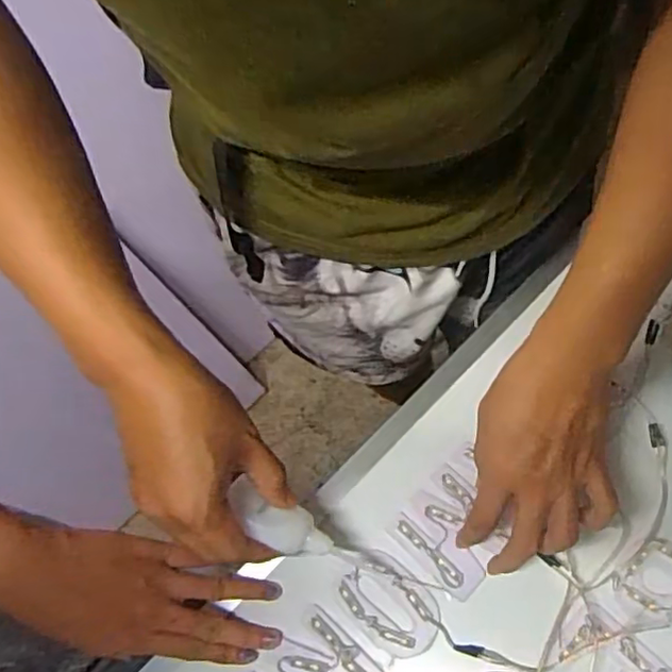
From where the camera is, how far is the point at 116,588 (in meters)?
0.428

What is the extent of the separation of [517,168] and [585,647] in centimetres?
34.6

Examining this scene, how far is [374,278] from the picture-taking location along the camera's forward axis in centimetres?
55.0

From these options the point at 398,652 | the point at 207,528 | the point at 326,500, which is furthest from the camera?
the point at 326,500

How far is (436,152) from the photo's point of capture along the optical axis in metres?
0.406

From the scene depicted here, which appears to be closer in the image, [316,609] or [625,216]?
[625,216]

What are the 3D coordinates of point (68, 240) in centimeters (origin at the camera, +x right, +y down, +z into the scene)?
(-13.9, -4.8, 39.6)

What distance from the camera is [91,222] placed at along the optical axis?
16.27 inches

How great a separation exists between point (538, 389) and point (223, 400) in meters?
0.196

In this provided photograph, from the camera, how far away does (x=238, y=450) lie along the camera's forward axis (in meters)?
0.415

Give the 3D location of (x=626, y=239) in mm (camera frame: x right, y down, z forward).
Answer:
(167, -54, 348)

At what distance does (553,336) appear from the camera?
0.385m

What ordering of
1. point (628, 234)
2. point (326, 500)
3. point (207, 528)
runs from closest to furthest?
1. point (628, 234)
2. point (207, 528)
3. point (326, 500)

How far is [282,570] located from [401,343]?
235mm

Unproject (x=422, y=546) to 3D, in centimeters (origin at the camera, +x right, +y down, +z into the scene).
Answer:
(6.8, 16.0, 46.7)

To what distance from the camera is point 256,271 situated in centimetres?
55.3

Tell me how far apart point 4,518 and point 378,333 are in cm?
32.2

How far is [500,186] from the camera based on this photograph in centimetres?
47.5

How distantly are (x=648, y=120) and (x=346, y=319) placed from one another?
1.114 feet

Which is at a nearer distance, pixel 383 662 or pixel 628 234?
pixel 628 234

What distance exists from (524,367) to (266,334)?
110.8cm

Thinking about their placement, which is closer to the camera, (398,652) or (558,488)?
(558,488)

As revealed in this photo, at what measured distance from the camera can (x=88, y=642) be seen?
1.344ft
